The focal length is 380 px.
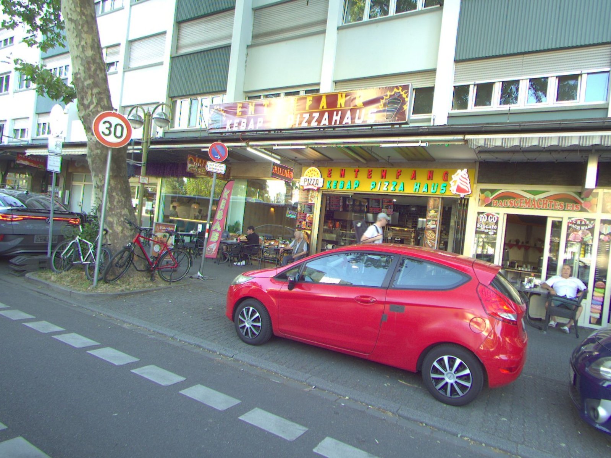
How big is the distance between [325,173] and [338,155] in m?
0.96

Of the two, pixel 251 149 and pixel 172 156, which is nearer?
pixel 251 149

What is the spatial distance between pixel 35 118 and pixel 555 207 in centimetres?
2418

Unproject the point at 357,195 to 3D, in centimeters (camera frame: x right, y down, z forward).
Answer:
(151, -93, 1084)

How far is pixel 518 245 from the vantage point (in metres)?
12.3

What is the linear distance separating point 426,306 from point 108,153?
580 cm

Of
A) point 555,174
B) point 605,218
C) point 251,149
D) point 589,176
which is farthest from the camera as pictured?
point 251,149

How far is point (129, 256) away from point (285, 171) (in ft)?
16.8

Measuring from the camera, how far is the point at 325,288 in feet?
14.3

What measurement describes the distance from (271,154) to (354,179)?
256 cm

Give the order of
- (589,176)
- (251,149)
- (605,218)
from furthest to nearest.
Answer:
(251,149), (605,218), (589,176)

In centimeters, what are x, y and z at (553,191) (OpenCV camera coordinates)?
(547, -80, 805)

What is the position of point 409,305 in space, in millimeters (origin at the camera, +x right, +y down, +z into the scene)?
(1082, 764, 3839)

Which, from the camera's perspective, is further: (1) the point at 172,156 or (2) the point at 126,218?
(1) the point at 172,156

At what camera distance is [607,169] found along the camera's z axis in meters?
7.52

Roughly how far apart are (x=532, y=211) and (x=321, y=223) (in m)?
5.69

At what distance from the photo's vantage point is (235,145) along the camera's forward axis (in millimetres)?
10285

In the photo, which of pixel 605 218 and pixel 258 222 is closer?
pixel 605 218

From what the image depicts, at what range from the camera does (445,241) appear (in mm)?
14741

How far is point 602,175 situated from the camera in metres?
7.56

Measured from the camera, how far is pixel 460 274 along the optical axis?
12.3 feet

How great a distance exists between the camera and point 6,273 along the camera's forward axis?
7835 mm

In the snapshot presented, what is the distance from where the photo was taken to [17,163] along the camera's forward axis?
1837 cm
